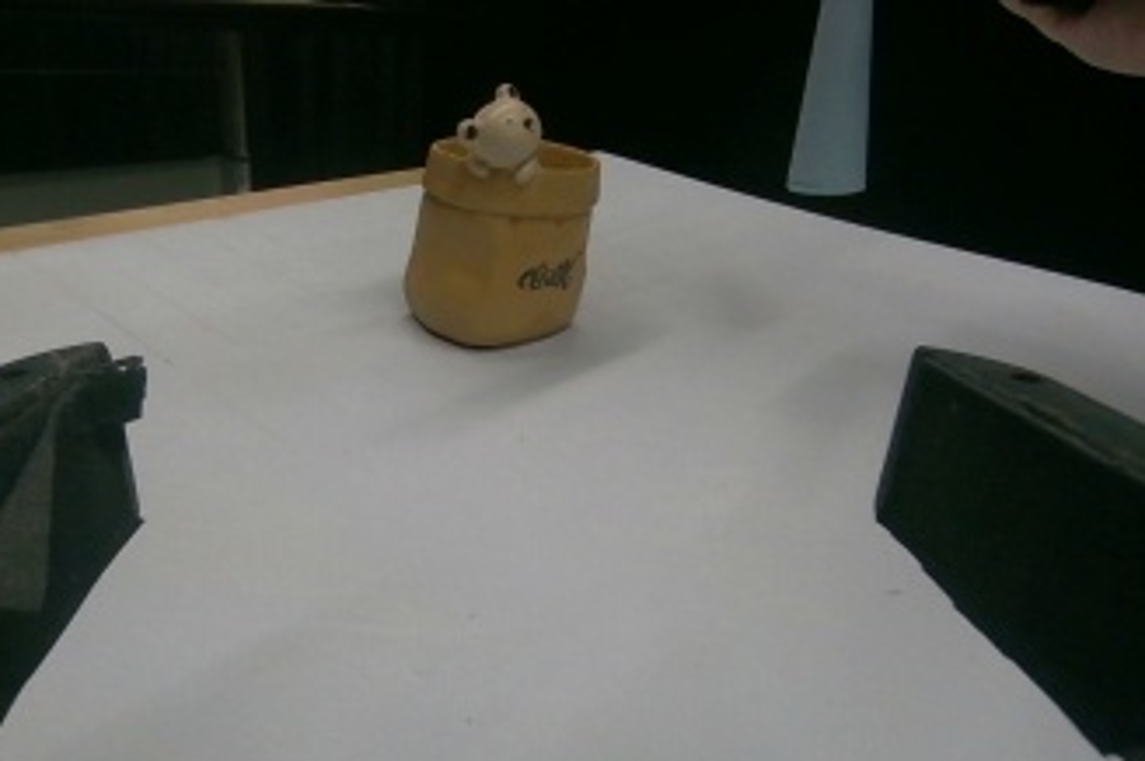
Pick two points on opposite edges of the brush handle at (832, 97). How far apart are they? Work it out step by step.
Real span ≈ 2.4 cm
Edges: (803, 94), (865, 101)
Span in the image = √((865 − 803)² + (101 − 94)²) = 62 px
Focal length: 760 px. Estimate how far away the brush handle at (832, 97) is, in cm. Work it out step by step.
Depth = focal length × real span / span in the image = 760 × 2.4 / 62 = 29.4 cm
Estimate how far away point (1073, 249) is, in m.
0.58
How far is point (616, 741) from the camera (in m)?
0.17
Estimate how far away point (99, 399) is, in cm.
8.2
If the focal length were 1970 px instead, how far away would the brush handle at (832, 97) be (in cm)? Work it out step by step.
Depth = focal length × real span / span in the image = 1970 × 2.4 / 62 = 76.3 cm
